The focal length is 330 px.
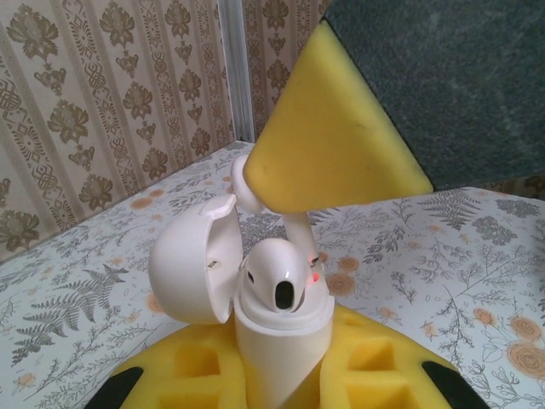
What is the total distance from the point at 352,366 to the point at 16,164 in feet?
2.035

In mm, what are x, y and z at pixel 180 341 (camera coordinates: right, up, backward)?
(-20, -29, -70)

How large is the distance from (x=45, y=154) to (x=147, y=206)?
7.17 inches

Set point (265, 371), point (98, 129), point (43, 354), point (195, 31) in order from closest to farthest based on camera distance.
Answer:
point (265, 371)
point (43, 354)
point (98, 129)
point (195, 31)

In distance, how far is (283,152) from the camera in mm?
72

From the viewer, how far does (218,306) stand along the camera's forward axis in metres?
0.064

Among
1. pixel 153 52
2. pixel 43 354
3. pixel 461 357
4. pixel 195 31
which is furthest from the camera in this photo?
pixel 195 31

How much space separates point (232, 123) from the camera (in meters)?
0.909

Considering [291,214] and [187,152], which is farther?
[187,152]

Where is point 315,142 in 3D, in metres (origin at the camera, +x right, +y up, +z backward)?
(0.008, 0.012, -0.065)

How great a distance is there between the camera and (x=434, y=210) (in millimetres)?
549

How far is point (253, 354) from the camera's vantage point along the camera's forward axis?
0.063 meters

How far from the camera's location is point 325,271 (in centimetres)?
44.3

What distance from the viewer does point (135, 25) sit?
0.618 metres

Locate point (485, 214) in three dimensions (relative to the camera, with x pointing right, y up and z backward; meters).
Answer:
(0.339, -0.015, -0.530)

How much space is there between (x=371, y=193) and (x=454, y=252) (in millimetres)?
464

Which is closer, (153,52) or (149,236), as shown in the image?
(149,236)

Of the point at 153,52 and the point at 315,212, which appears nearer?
the point at 315,212

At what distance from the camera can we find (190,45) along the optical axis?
0.729 m

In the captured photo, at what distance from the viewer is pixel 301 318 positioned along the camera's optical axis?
0.060m

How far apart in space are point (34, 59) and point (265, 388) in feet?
2.046

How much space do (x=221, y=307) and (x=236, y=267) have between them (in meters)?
0.012
